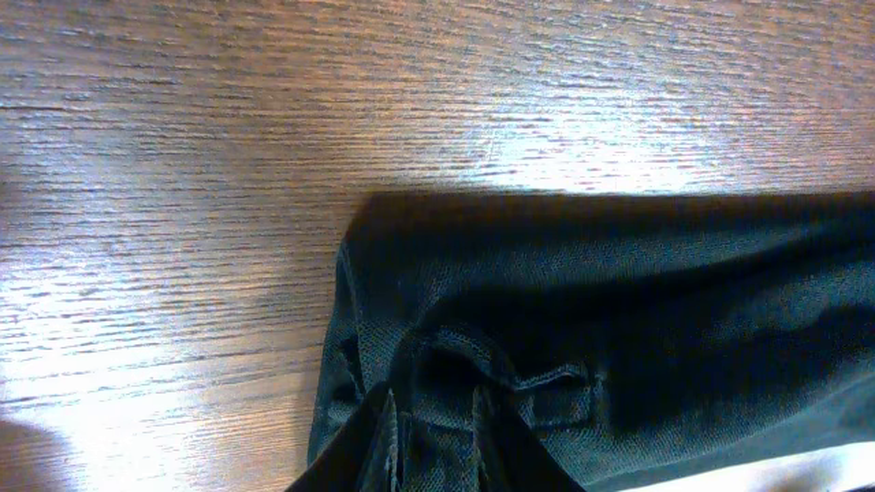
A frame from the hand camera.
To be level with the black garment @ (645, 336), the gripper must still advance 0.042 m.
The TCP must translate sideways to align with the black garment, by 0.066 m right.
